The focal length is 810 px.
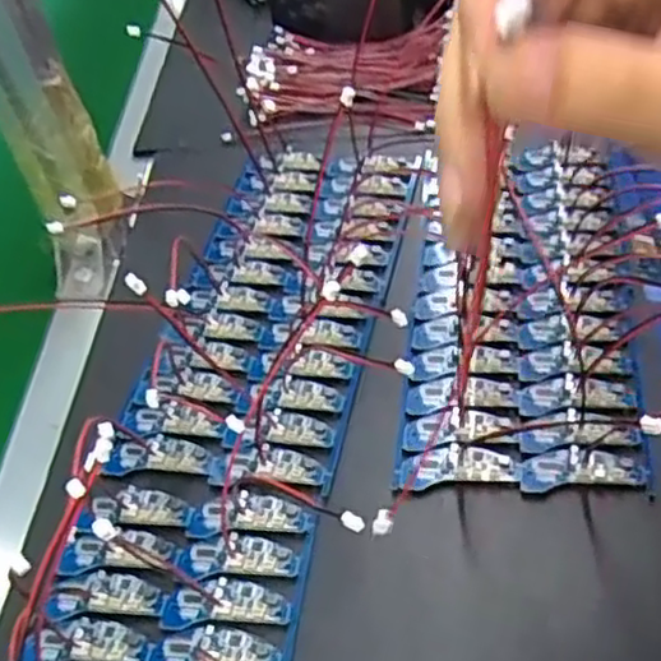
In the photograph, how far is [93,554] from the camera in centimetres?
43.0

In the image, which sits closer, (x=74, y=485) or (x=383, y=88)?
(x=74, y=485)

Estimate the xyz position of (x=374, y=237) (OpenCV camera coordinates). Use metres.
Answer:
(0.033, -0.063, 0.590)

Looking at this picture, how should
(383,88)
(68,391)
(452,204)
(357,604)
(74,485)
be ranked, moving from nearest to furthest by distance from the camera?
1. (452,204)
2. (74,485)
3. (357,604)
4. (68,391)
5. (383,88)

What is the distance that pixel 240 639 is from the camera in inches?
15.20

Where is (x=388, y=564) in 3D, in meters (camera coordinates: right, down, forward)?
(0.031, 0.124, 0.415)

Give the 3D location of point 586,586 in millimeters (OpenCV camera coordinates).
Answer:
(130, 131, 394)

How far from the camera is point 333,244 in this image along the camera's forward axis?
23.24 inches

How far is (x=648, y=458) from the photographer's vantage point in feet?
1.380

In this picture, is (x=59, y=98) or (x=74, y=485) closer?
(x=74, y=485)

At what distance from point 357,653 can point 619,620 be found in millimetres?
130

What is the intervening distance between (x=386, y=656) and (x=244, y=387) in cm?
19.0

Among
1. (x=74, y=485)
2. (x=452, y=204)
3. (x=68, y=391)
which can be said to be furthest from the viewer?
(x=68, y=391)

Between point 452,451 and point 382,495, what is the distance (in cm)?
4.7

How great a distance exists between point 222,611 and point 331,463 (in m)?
0.104

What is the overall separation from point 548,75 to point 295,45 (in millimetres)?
637

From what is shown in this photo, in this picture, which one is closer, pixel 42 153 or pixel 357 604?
pixel 357 604

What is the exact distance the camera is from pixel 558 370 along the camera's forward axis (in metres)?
0.477

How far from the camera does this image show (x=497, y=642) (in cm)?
38.4

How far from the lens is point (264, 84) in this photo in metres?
0.722

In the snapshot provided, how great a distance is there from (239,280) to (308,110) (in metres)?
0.202

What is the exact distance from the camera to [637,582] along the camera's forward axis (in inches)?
15.36

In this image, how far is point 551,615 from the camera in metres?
0.387
